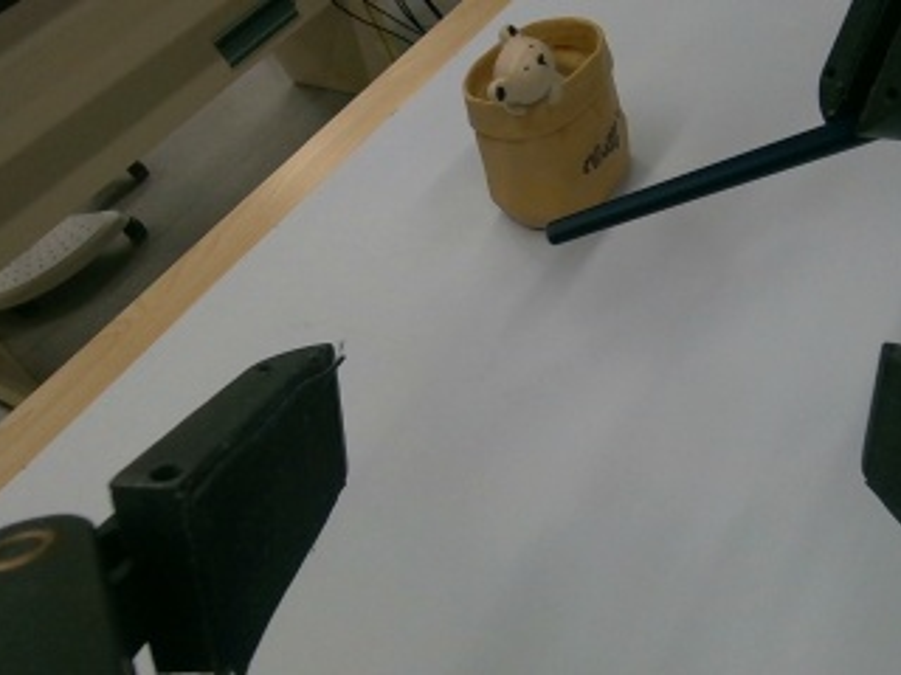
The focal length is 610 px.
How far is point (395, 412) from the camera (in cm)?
29.4
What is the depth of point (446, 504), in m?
0.256
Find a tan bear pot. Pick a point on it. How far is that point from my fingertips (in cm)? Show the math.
Where the fingertips would meet: pixel (593, 377), depth ≈ 11.4 cm
Tan bear pot: pixel (550, 147), depth ≈ 29.3 cm
Ahead = object depth - fingertip depth = 29.3 - 11.4 = 17.9 cm
Right of the fingertips ≈ -0.5 cm
Down from the fingertips ≈ -9.8 cm
Distance = √(ahead² + right² + down²) = √(17.9² + (-0.5)² + (-9.8)²) = 20.4 cm
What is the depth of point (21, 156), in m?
1.099
